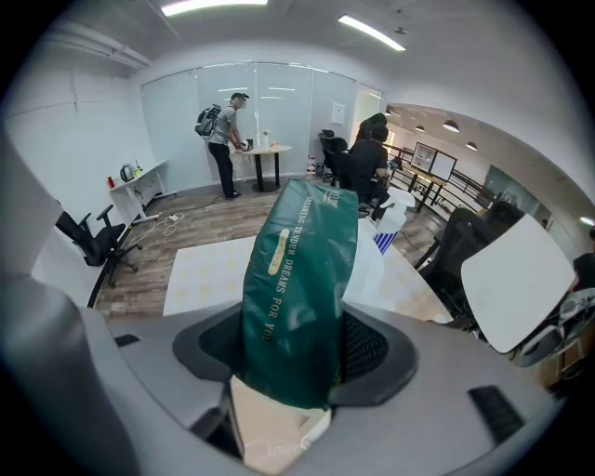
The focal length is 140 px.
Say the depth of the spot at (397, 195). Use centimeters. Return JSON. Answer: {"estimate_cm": 29.8}
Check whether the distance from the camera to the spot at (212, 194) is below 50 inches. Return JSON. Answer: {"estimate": false}
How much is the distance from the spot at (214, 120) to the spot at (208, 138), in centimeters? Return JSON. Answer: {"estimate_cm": 27.9}
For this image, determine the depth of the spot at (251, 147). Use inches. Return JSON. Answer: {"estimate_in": 84.6}
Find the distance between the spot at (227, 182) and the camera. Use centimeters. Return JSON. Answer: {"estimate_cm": 211.8}
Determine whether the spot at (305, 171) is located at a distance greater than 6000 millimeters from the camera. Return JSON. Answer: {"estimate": false}
